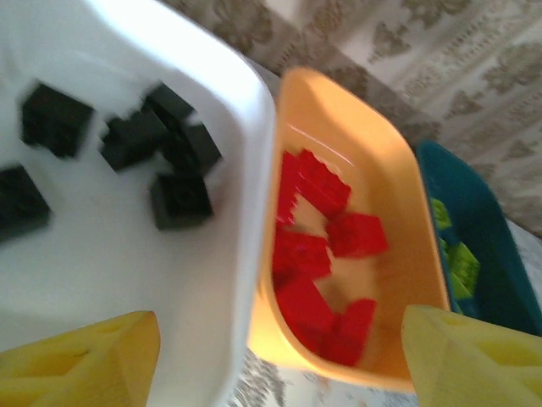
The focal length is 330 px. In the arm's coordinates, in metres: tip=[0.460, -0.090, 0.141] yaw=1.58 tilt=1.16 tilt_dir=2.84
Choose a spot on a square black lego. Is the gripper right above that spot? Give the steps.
Square black lego: at (25, 212)
Spot straight below the gripper: (153, 375)
Gap right in the image: about -0.082 m
Gap up in the image: about 0.062 m
Image right, in the arm's axes = (cos(yaw), sin(yaw)) = (cos(1.58), sin(1.58)) = (-0.009, 1.000)
Image up, in the arm's axes = (-sin(yaw), cos(yaw)) = (-1.000, -0.009)
Move = gap right * image right + gap up * image up = -0.082 * (-0.009, 1.000) + 0.062 * (-1.000, -0.009) = (-0.061, -0.083) m
Goal = tip + move = (0.460, -0.090) + (-0.061, -0.083) = (0.399, -0.173) m
Distance to move = sqrt((-0.061)^2 + (-0.083)^2) = 0.103 m
Lined up (within 0.02 m)? 0.103 >= 0.02, so no
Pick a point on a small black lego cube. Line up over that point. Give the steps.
Small black lego cube: at (55, 119)
Spot straight below the gripper: (153, 375)
Gap right in the image: about -0.087 m
Gap up in the image: about 0.112 m
Image right, in the arm's axes = (cos(yaw), sin(yaw)) = (cos(1.58), sin(1.58)) = (-0.009, 1.000)
Image up, in the arm's axes = (-sin(yaw), cos(yaw)) = (-1.000, -0.009)
Move = gap right * image right + gap up * image up = -0.087 * (-0.009, 1.000) + 0.112 * (-1.000, -0.009) = (-0.111, -0.088) m
Goal = tip + move = (0.460, -0.090) + (-0.111, -0.088) = (0.349, -0.178) m
Distance to move = sqrt((-0.111)^2 + (-0.088)^2) = 0.142 m
Lined up already (within 0.02 m)? 0.142 >= 0.02, so no
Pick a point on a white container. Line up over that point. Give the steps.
White container: at (102, 263)
Spot straight below the gripper: (153, 375)
Gap right in the image: about -0.041 m
Gap up in the image: about 0.053 m
Image right, in the arm's axes = (cos(yaw), sin(yaw)) = (cos(1.58), sin(1.58)) = (-0.009, 1.000)
Image up, in the arm's axes = (-sin(yaw), cos(yaw)) = (-1.000, -0.009)
Move = gap right * image right + gap up * image up = -0.041 * (-0.009, 1.000) + 0.053 * (-1.000, -0.009) = (-0.053, -0.041) m
Goal = tip + move = (0.460, -0.090) + (-0.053, -0.041) = (0.407, -0.131) m
Distance to move = sqrt((-0.053)^2 + (-0.041)^2) = 0.067 m
Lined up already (within 0.02 m)? 0.067 >= 0.02, so no
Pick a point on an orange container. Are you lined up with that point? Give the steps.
Orange container: at (323, 119)
Spot straight below the gripper: (153, 375)
Gap right in the image: about 0.108 m
Gap up in the image: about 0.230 m
Image right, in the arm's axes = (cos(yaw), sin(yaw)) = (cos(1.58), sin(1.58)) = (-0.009, 1.000)
Image up, in the arm's axes = (-sin(yaw), cos(yaw)) = (-1.000, -0.009)
Move = gap right * image right + gap up * image up = 0.108 * (-0.009, 1.000) + 0.230 * (-1.000, -0.009) = (-0.231, 0.106) m
Goal = tip + move = (0.460, -0.090) + (-0.231, 0.106) = (0.229, 0.016) m
Distance to move = sqrt((-0.231)^2 + 0.106^2) = 0.254 m
Lined up (within 0.02 m)? 0.254 >= 0.02, so no
